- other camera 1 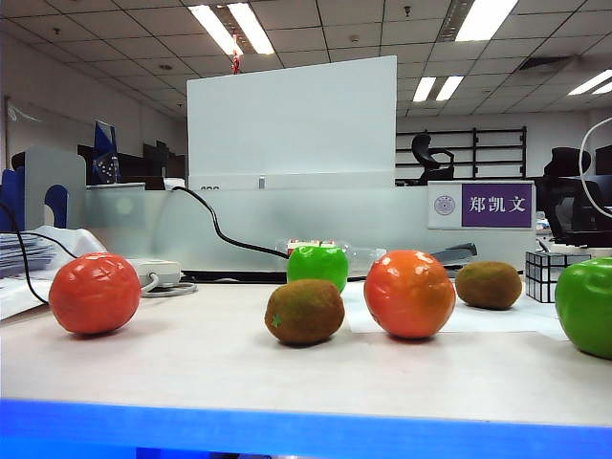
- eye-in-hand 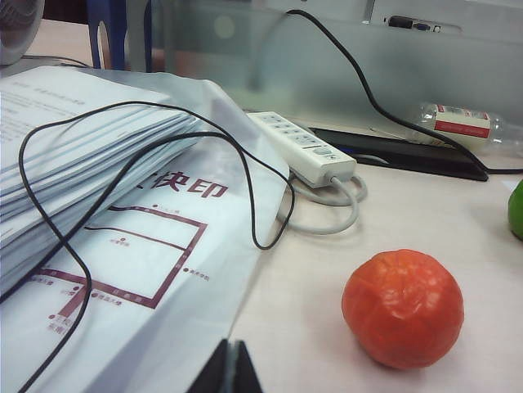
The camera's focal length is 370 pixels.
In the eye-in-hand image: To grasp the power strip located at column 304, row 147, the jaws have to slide right.
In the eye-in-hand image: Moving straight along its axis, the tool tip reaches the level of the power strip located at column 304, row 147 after 36.7 centimetres.
